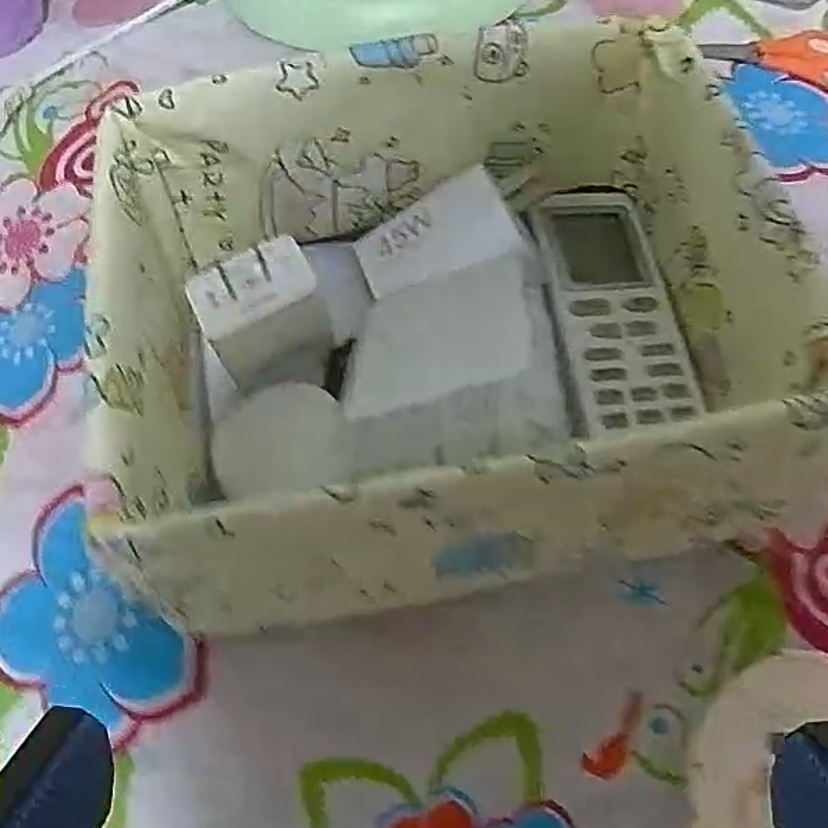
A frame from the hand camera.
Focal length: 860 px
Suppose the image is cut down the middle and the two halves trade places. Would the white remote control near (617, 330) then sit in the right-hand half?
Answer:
No
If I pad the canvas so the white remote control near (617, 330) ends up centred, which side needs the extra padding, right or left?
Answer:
Right
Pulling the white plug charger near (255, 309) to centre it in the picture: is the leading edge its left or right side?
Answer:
Right
